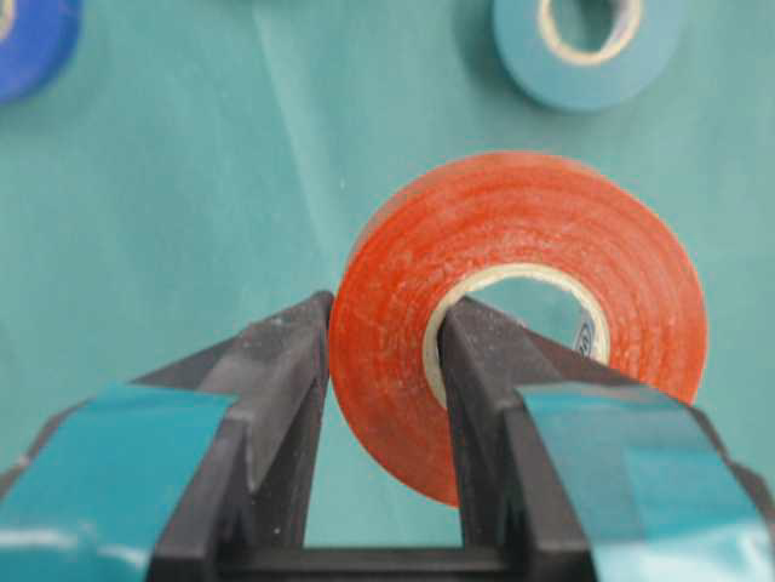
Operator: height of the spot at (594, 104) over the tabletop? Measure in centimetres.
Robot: 1.6
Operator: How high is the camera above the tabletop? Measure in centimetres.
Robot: 31.9
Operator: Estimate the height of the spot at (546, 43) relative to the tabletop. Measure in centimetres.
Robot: 1.6
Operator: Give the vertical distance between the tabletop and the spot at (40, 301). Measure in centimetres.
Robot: 0.0
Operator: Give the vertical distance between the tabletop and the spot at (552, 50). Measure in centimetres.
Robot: 1.6
